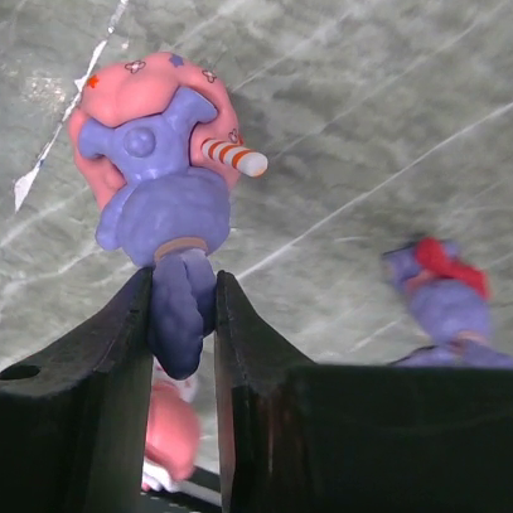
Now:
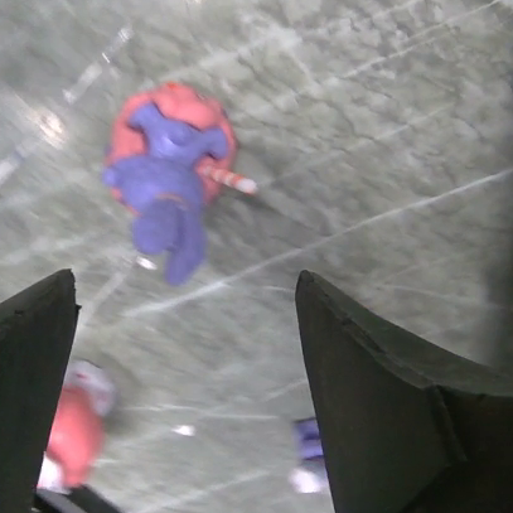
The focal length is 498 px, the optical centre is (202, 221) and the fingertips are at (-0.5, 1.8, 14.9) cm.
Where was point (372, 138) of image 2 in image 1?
[432, 51]
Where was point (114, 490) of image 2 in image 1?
[215, 462]
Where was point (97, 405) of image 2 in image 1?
[185, 393]
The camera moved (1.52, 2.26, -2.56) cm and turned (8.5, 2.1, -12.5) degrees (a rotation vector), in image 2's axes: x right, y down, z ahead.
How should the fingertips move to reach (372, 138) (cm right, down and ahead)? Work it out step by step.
Match in image 1: (432, 51)
Lens distortion: small
Corrected for the turn = (432, 51) rotated by (-8.5, -2.1, 12.5) degrees = (426, 180)
Parallax in x = 426 - 372 = 54 px
Pixels from centre = 426 - 202 = 224 px
Depth = (focal length × move right - pixels from centre × move ahead) / parallax = (498 × 1.52 - 224 × (-2.56)) / 54 = (756.96 - (-573.44)) / 54 = 1330.4 / 54 = 24.6 cm
Right of the camera = (x - centre x) × depth / focal length = (372 - 202) × 24.6 / 498 = 8.4 cm
Down from the camera = (y - centre y) × depth / focal length = (138 - 221) × 24.6 / 498 = -4.1 cm
From the fingertips = (right, down, depth) - fingertips = (8.4, -4.1, 24.6) - (-0.5, 1.8, 14.9) = (8.9, -5.9, 9.7) cm
Between the fingers? no
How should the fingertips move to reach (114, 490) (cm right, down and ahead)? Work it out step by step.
Match in image 1: (215, 462)
Lens distortion: small
Corrected for the turn = (215, 462) rotated by (-8.5, -2.1, 12.5) degrees = (131, 556)
Parallax in y = 556 - 490 = 66 px
Pixels from centre = 556 - 221 = 335 px
Depth = (focal length × move down - pixels from centre × move ahead) / parallax = (498 × 2.26 - 335 × (-2.56)) / 66 = (1125.48 - (-857.6)) / 66 = 1983.08 / 66 = 30.0 cm
Right of the camera ≈ -5.4 cm
Down from the camera ≈ 16.4 cm
From the fingertips = (right, down, depth) - fingertips = (-5.4, 16.4, 30.0) - (-0.5, 1.8, 14.9) = (-4.9, 14.6, 15.1) cm
Between the fingers? no
